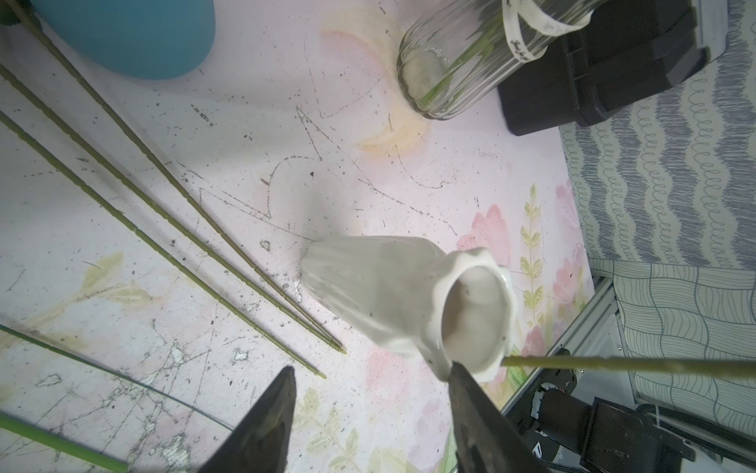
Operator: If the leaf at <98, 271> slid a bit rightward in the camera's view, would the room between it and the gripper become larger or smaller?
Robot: Smaller
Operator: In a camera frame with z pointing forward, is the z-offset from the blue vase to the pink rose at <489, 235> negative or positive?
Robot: Positive
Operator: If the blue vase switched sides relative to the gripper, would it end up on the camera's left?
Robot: No
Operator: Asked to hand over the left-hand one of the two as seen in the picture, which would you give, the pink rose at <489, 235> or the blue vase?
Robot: The blue vase
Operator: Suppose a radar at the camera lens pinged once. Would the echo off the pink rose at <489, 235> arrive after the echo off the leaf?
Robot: Yes
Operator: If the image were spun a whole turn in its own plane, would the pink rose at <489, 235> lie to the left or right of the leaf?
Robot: Right
